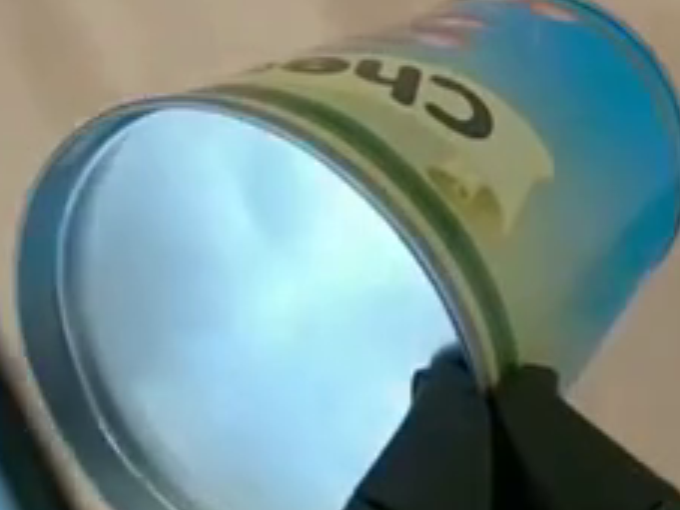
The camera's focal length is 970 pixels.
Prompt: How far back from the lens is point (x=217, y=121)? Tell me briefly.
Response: Approximately 11.8 cm.

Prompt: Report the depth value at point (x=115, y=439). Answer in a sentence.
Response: I'd say 13.5 cm.

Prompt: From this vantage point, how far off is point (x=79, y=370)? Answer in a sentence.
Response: I'd estimate 13.3 cm.

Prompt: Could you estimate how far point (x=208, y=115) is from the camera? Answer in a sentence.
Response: It's 11.8 cm away.

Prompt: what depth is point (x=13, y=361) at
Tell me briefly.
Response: Looks like 42.0 cm.

